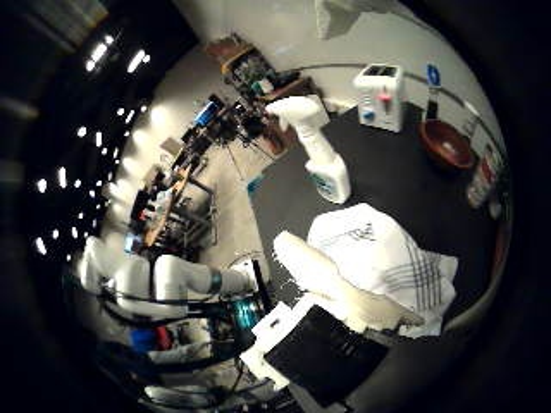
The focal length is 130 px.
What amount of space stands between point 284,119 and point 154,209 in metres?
1.843

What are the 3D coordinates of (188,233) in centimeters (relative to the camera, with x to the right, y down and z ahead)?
(-174.9, 59.3, 237.1)

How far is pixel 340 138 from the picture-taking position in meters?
0.435

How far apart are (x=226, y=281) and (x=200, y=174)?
4.198 m

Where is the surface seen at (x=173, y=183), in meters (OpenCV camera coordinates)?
(-3.558, -0.742, 3.895)

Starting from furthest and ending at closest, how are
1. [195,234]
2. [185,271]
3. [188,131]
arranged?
1. [188,131]
2. [195,234]
3. [185,271]

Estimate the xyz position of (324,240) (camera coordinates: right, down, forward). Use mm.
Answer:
(124, 88, 306)

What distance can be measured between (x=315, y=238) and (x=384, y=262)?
0.170m

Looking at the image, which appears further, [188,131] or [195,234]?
[188,131]

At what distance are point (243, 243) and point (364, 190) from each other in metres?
1.440

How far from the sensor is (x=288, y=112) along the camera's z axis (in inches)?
6.67

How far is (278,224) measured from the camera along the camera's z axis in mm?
426

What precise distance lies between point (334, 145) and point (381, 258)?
0.401 metres

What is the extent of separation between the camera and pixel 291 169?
1.653 feet

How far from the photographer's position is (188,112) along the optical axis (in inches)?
147.66

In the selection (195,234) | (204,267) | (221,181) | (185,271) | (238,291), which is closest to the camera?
(185,271)

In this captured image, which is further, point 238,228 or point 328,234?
point 238,228

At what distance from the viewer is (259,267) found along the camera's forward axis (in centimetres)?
50.0

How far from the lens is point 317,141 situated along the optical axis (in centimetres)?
20.6

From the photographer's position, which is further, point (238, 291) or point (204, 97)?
point (204, 97)

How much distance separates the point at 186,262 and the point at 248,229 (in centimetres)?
124.9

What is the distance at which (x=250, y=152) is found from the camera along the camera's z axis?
2.492 m

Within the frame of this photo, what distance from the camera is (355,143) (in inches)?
15.23
